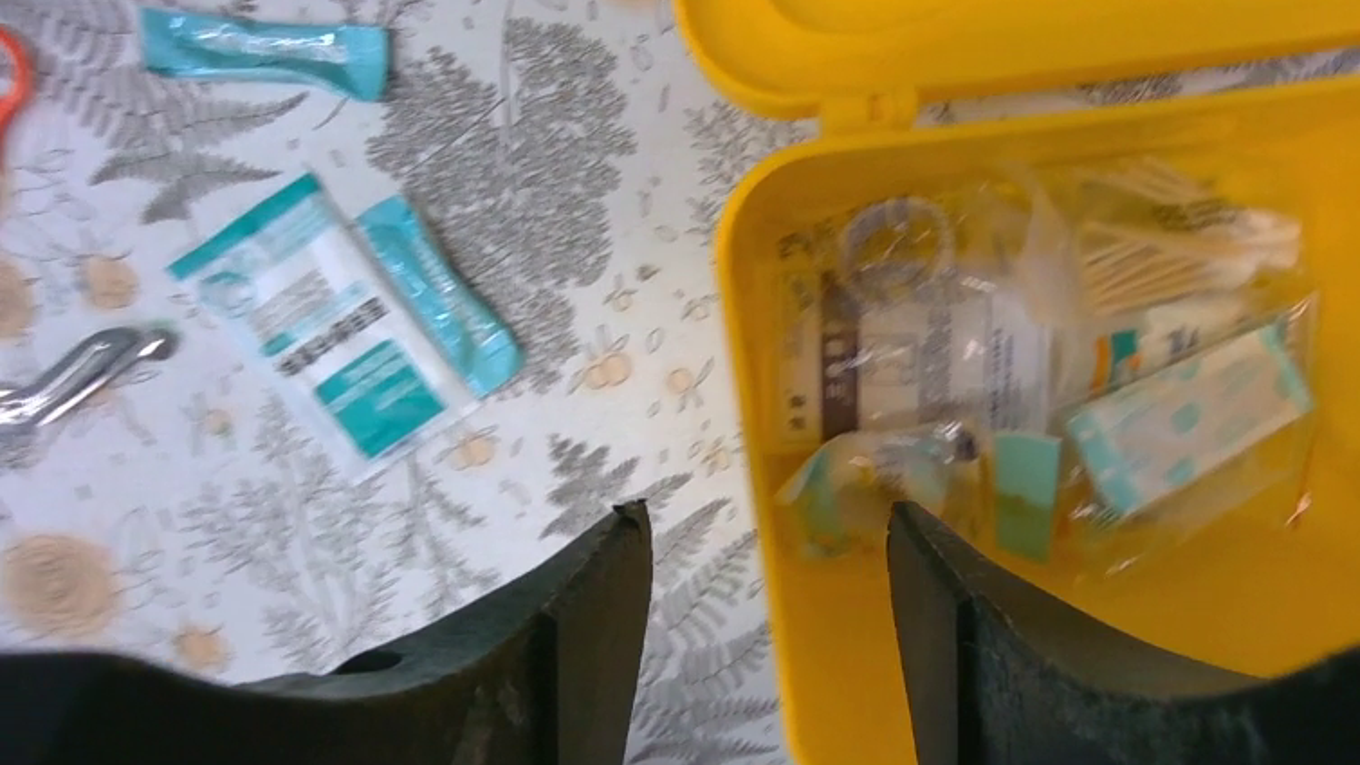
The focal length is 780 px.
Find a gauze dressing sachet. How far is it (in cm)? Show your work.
Position in the image: (284, 276)
Endpoints: (238, 219), (405, 446)
Size in the image = sqrt((405 - 238)^2 + (446 - 219)^2) = 282 px
Real size ≈ 9.5 cm
Distance from the camera = focal length * real size / size in the image = 780 * 9.5 / 282 = 26.3 cm
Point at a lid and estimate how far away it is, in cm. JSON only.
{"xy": [799, 42], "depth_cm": 18.1}
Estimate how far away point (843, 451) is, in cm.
25.3
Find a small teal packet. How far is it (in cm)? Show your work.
Position in the image: (199, 44)
Endpoints: (142, 44), (388, 65)
Size in the image = sqrt((388 - 142)^2 + (65 - 44)^2) = 247 px
Real size ≈ 7.7 cm
Distance from the camera = focal length * real size / size in the image = 780 * 7.7 / 247 = 24.3 cm
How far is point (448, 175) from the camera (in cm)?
27.2
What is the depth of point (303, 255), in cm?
27.1
